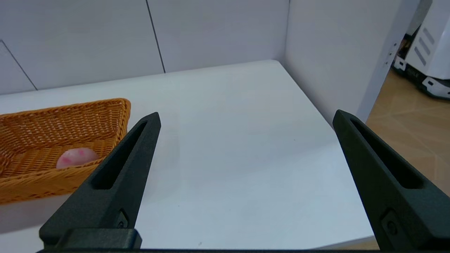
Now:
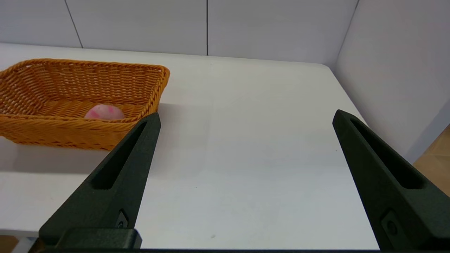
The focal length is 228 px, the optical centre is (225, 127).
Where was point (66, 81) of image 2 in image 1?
[29, 132]
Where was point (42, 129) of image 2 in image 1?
[17, 188]
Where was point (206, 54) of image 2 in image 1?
[163, 72]
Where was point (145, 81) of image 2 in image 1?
[108, 116]
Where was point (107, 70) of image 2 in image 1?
[68, 113]
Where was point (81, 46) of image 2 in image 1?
[35, 88]
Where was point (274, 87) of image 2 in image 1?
[231, 92]
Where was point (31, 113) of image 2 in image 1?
[0, 171]
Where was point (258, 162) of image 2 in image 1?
[227, 167]
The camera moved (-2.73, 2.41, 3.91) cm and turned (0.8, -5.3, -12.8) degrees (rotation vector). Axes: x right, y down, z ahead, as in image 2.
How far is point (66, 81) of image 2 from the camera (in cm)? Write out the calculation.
In image 1: (29, 132)
Lens distortion: small
With the camera's turn undone = (29, 132) rotated by (-0.8, 5.3, 12.8) degrees = (66, 96)
Shift in y = 96 − 81 = 15 px
Pixels from centre = 96 − 127 = -31 px
Depth = (focal length × move down − pixels from centre × move ahead) / shift = (228 × 2.41 − (-31) × 3.91) / 15 = (549.48 − (-121.21)) / 15 = 670.69 / 15 = 44.7 cm
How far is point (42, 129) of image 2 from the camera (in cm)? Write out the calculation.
In image 1: (17, 188)
Lens distortion: small
With the camera's turn undone = (17, 188) rotated by (-0.8, 5.3, 12.8) degrees = (44, 145)
Shift in y = 145 − 129 = 16 px
Pixels from centre = 145 − 127 = 18 px
Depth = (focal length × move down − pixels from centre × move ahead) / shift = (228 × 2.41 − 18 × 3.91) / 16 = (549.48 − 70.38) / 16 = 479.1 / 16 = 29.9 cm
